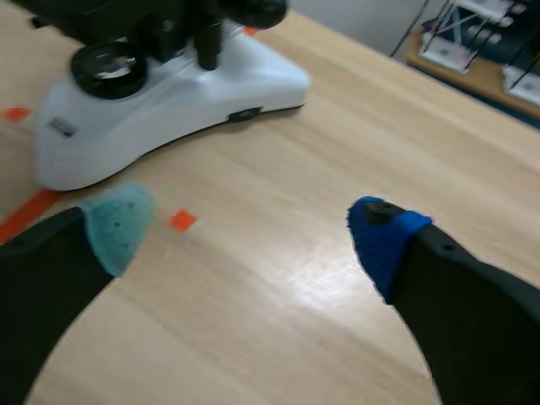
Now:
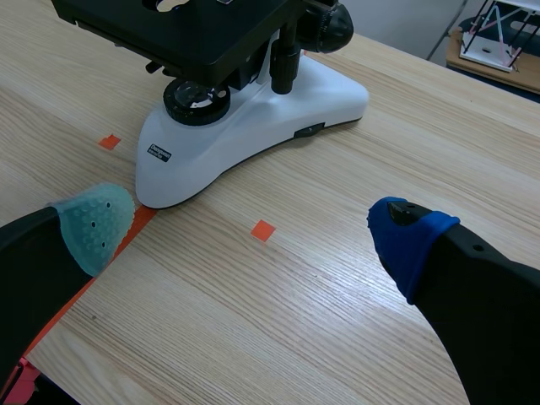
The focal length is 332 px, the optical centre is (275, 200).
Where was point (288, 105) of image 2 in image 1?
[218, 85]
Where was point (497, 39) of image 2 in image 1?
[453, 42]
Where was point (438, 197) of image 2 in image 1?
[375, 192]
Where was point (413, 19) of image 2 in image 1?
[378, 16]
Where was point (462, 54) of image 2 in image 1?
[422, 53]
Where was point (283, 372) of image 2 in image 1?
[189, 376]
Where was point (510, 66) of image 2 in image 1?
[466, 68]
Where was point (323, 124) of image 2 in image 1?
[260, 109]
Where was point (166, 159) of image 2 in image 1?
[70, 134]
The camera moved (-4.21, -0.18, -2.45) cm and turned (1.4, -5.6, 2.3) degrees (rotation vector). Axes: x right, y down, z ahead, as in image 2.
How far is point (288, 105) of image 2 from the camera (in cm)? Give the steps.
Match in image 1: (218, 85)
Lens distortion: small
Without the rotation = (218, 85) rotated by (-1.4, 5.6, -2.3) degrees = (247, 97)
Disparity in x = 247 - 288 = -41 px
Pixels from centre = 247 - 275 = -28 px
Depth = (focal length × move right - pixels from centre × move ahead) / disparity = (332 × (-4.21) - (-28) × (-2.45)) / (-41) = (-1397.72 - 68.6) / (-41) = -1466.32 / (-41) = 35.8 cm
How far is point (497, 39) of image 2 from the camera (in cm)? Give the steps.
Match in image 1: (453, 42)
Lens distortion: small
Without the rotation = (453, 42) rotated by (-1.4, 5.6, -2.3) degrees = (488, 35)
Disparity in x = 488 - 497 = -9 px, too small to triangulate
Depth by eye ≈ 104.4 cm
